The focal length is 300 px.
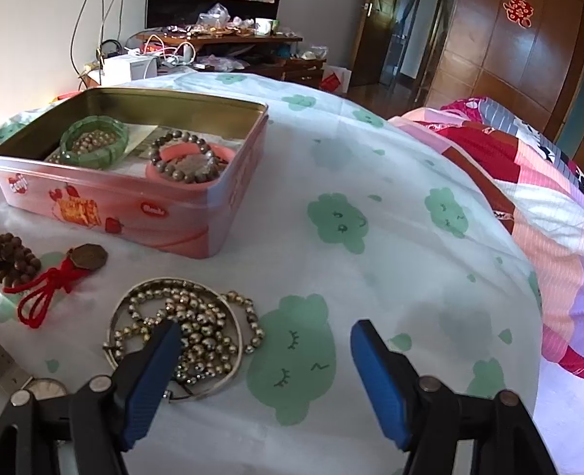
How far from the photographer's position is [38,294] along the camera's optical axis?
0.384 ft

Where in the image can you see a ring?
[190,333]

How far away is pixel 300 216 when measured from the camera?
8.27 inches

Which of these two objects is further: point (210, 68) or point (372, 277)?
point (210, 68)

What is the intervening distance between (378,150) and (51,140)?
34.2cm

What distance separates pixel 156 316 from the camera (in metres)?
0.14

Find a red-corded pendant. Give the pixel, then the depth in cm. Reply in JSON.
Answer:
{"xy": [70, 275], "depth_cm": 12.8}

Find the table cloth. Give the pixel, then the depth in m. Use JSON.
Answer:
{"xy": [369, 256], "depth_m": 0.194}

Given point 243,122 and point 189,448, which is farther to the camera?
point 243,122

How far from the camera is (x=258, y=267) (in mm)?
171

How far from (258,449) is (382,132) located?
35.9 cm

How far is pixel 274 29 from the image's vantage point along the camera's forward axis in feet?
4.48

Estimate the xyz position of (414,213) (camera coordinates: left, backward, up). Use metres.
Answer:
(-0.107, -0.243, 0.021)

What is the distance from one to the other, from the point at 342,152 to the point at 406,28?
14.966 feet

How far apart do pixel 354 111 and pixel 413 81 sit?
15.760 feet

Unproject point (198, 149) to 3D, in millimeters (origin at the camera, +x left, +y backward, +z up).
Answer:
(78, -235, 75)

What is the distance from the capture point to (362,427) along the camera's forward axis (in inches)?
4.39

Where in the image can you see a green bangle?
(94, 142)

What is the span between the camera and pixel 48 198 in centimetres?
14.9

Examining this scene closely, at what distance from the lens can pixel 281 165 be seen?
0.26 metres

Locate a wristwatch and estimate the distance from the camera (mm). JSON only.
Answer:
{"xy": [38, 384], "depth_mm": 85}

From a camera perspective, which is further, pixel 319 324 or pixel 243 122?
pixel 243 122

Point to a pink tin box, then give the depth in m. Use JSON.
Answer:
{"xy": [155, 219], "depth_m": 0.150}
